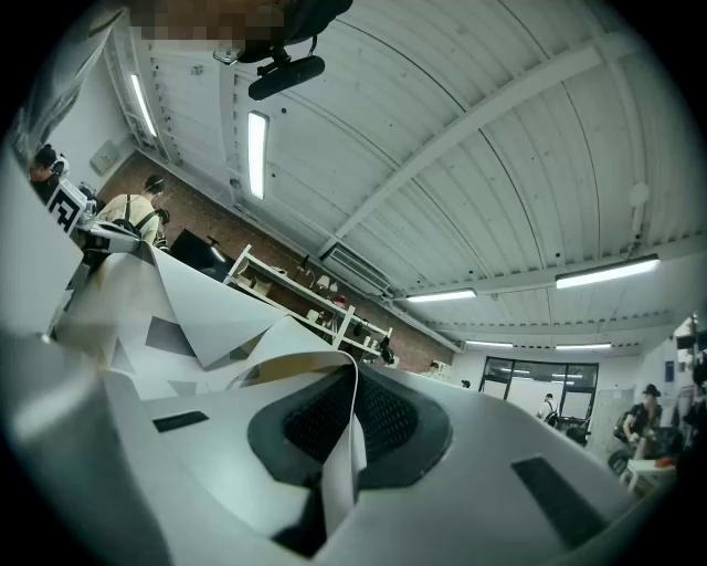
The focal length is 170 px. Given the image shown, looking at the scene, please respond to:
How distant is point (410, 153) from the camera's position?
1.167 meters

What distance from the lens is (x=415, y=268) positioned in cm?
267.4

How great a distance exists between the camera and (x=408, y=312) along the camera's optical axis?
4.484 m

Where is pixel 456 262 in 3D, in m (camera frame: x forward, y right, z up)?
(2.114, 1.428, 0.286)

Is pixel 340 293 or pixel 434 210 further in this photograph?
pixel 340 293

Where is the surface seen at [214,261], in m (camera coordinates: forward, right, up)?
(2.156, -2.183, 0.338)

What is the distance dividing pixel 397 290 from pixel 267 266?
2.673 m

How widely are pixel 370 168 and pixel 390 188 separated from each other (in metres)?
0.348

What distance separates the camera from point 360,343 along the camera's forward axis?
139.15 inches

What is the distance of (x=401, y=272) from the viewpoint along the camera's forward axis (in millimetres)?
2978

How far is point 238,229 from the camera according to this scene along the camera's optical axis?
2.725 m

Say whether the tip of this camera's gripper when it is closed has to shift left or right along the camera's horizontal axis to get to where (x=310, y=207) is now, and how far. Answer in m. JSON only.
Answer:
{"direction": "left", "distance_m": 0.651}

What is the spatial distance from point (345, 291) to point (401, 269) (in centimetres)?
133.7

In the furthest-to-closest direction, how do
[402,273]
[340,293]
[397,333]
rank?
[397,333] > [340,293] > [402,273]

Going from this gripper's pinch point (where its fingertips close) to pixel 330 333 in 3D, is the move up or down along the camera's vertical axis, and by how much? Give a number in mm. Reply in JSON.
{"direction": "down", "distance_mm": 782}

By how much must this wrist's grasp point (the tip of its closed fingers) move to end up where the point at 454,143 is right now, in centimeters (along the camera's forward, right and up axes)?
(69.6, 66.0, 96.7)

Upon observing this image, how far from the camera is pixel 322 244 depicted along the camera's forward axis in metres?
3.257

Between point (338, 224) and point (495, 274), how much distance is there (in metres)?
2.412

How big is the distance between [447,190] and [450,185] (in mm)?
64

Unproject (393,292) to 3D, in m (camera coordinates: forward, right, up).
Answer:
(3.763, 0.900, -0.215)

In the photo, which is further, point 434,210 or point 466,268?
point 466,268

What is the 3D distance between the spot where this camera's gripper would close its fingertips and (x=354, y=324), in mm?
3541

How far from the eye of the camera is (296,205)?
2.432 metres

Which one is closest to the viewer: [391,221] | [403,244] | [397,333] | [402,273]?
[391,221]

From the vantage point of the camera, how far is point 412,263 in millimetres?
2598

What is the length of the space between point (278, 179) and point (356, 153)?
4.278 feet
